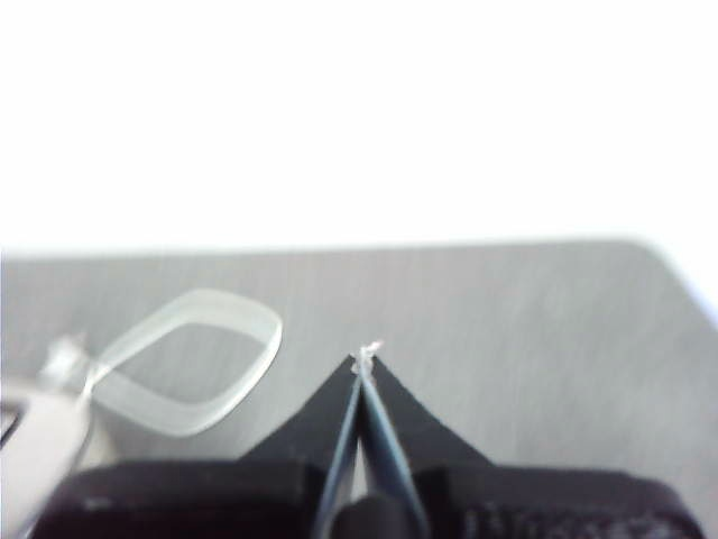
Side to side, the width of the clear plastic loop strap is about 8 inches.
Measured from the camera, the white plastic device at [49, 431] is 12 inches away.
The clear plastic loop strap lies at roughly 22 inches from the camera.
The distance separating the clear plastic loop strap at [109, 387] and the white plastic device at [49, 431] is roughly 11 inches.
